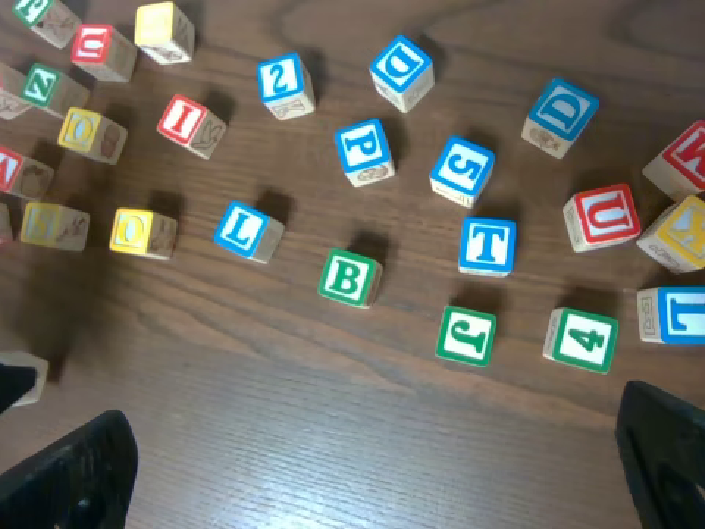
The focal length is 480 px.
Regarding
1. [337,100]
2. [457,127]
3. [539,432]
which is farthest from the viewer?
[337,100]

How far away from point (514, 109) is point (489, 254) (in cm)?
10.8

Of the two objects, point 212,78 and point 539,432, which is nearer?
point 539,432

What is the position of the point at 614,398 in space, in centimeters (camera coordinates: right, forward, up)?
(15.5, 27.8, -8.0)

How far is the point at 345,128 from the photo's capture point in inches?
11.91

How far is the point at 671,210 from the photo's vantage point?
261mm

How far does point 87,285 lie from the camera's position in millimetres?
364

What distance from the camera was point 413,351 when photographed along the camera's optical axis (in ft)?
1.005

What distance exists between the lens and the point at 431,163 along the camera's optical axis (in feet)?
1.046

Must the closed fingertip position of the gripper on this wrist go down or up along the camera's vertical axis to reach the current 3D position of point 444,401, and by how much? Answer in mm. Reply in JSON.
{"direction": "down", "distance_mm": 52}

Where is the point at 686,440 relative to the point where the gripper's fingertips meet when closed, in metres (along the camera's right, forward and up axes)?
(0.051, -0.022, 0.007)

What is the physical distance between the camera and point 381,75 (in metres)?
0.301

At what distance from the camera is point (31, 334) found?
370 mm

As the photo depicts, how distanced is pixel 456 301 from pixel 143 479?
0.250m

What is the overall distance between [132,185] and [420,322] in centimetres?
24.1

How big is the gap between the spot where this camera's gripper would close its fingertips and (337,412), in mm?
226

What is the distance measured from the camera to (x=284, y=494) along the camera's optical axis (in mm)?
312

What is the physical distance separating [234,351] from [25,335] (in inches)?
6.95

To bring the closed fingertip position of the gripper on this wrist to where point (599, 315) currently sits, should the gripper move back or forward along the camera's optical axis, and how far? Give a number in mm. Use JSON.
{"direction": "forward", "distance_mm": 163}

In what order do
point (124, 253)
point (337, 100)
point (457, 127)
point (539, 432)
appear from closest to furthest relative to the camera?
1. point (539, 432)
2. point (457, 127)
3. point (337, 100)
4. point (124, 253)

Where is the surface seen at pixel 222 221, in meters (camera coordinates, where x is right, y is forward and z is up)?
(-0.085, 0.313, 0.028)

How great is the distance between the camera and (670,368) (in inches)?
10.78

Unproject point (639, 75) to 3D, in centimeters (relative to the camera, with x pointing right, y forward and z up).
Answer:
(18.3, 29.8, 12.0)

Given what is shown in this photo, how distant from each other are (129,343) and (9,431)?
121mm

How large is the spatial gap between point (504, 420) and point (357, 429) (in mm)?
92

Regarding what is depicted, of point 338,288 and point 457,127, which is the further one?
point 457,127
